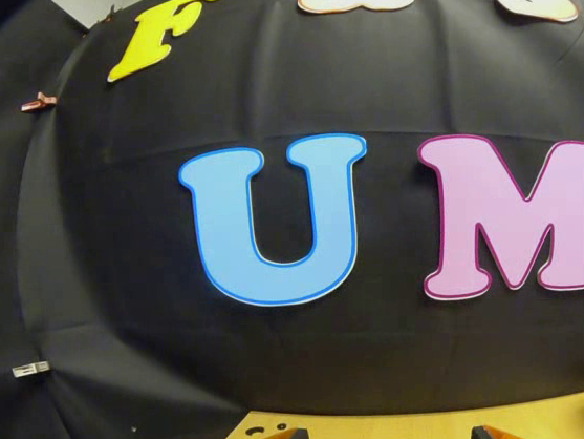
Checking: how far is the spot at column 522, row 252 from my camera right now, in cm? 46.4
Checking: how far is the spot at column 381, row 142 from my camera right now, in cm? 51.4
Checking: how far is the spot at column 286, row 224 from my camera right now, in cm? 54.8
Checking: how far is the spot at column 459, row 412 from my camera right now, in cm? 51.6
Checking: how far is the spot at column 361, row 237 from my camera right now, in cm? 52.4
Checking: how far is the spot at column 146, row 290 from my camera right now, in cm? 61.6
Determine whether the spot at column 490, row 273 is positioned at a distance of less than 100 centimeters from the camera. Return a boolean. true
